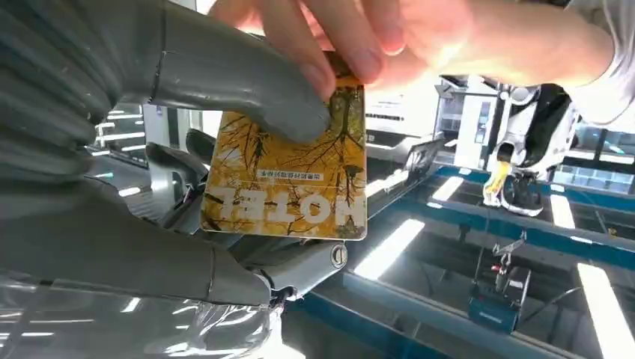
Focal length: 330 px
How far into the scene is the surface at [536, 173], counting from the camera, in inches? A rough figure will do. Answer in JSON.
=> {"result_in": 68}
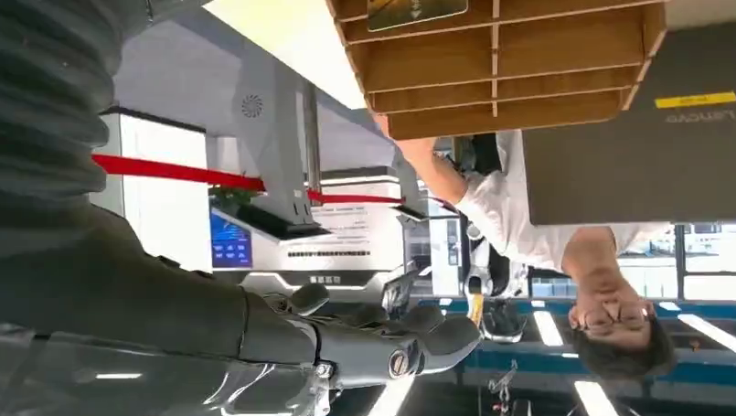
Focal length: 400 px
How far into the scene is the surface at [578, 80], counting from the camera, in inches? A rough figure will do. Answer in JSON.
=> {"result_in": 12}
